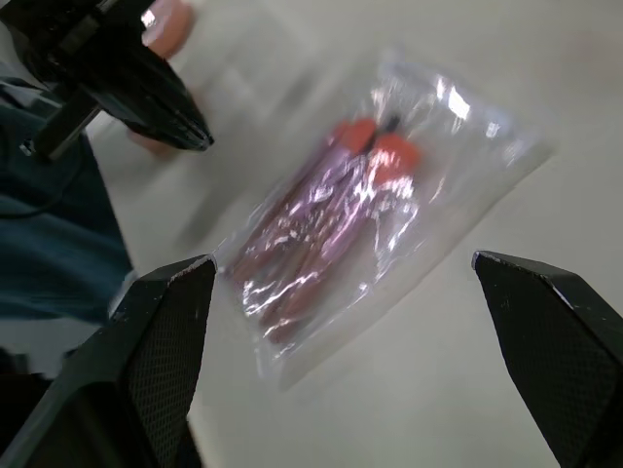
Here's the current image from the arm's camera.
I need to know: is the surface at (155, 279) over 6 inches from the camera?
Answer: no
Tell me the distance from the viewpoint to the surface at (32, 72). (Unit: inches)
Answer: 6.9
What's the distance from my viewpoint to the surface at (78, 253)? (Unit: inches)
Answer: 25.1
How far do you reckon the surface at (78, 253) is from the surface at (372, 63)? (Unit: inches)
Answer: 24.6
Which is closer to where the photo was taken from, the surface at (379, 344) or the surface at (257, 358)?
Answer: surface at (379, 344)
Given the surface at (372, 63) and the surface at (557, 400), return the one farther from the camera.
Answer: surface at (372, 63)
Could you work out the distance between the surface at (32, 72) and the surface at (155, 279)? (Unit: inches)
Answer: 6.4
